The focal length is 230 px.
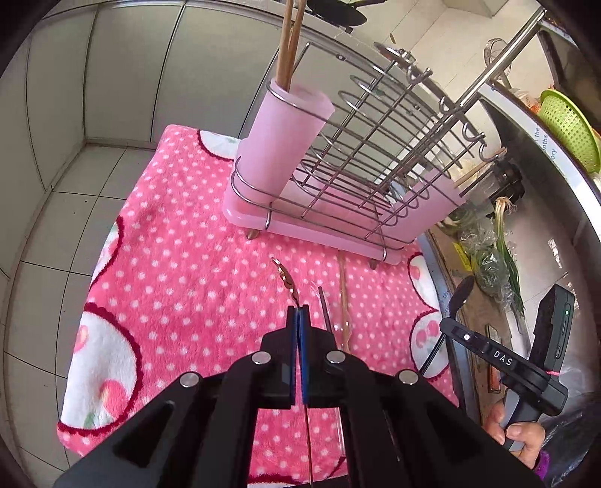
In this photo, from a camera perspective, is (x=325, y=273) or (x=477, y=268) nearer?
(x=325, y=273)

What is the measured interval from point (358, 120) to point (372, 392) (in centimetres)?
107.2

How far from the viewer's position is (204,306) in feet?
0.654

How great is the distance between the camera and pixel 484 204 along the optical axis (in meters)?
0.475

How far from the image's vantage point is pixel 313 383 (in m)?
0.071

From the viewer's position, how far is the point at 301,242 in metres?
0.300

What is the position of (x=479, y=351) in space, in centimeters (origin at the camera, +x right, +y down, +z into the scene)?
(17.3, 9.3, 15.7)

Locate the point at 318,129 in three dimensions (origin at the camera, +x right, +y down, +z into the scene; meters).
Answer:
(0.017, -0.109, 0.180)

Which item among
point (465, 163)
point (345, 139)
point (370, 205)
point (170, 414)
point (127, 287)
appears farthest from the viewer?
point (345, 139)

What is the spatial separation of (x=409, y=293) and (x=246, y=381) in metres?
0.354

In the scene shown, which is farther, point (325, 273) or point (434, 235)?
point (434, 235)

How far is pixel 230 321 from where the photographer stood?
205mm

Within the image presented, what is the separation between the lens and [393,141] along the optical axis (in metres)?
0.995

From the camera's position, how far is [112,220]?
61.5 centimetres

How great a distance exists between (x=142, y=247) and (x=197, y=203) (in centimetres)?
8.7

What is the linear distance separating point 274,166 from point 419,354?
1.077 feet

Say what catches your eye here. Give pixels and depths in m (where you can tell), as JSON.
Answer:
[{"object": "thin gold utensil", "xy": [284, 276]}, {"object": "green basket", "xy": [567, 128]}, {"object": "pink cup", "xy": [282, 139], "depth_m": 0.181}, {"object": "wire rack", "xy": [376, 180]}, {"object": "pink polka-dot towel", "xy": [180, 270], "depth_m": 0.205}]

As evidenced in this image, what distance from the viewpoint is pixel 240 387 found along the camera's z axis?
0.063 metres
